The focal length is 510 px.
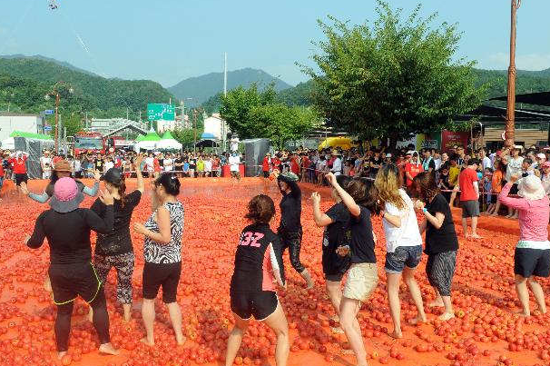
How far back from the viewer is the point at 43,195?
6.37 metres

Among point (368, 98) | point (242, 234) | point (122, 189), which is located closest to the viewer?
point (242, 234)

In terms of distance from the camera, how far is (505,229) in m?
13.3

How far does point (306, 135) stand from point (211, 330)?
3744 cm

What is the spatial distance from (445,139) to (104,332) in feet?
74.6

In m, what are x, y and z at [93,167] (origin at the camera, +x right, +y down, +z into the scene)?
(-10.41, -0.89, 28.93)

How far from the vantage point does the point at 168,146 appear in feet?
142

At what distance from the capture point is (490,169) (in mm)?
15623

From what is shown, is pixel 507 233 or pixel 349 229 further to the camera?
pixel 507 233

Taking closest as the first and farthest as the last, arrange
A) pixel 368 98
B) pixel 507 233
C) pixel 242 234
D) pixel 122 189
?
pixel 242 234, pixel 122 189, pixel 507 233, pixel 368 98

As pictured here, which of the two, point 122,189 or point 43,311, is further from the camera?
point 43,311

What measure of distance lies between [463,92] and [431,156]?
4.52 m

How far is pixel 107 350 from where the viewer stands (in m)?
5.67

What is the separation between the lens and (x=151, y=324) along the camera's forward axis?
19.0 feet

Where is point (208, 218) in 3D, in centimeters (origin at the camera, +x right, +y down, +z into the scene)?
(-202, 107, 1535)

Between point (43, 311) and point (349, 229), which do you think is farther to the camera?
point (43, 311)

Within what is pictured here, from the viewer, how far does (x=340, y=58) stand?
66.8ft

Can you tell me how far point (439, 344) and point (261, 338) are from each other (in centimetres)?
213

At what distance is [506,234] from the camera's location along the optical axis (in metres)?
13.2

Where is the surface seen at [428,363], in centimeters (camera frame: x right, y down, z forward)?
(174, 205, 584)

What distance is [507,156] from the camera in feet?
46.6

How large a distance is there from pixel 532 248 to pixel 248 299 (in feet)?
13.5

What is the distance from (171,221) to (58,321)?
1.61 metres
